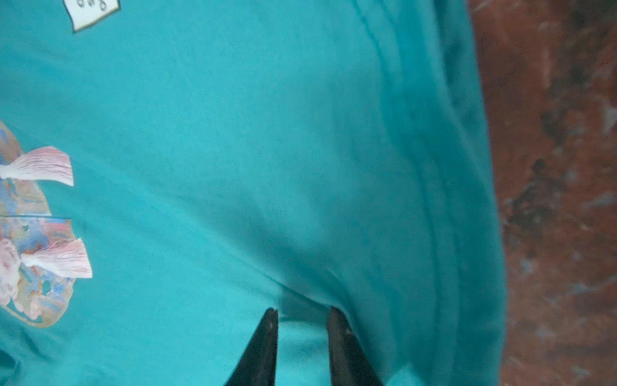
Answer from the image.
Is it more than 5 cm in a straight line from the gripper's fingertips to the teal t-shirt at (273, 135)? yes
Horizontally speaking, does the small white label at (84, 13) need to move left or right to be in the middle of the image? right
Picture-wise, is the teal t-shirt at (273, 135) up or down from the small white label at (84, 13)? down
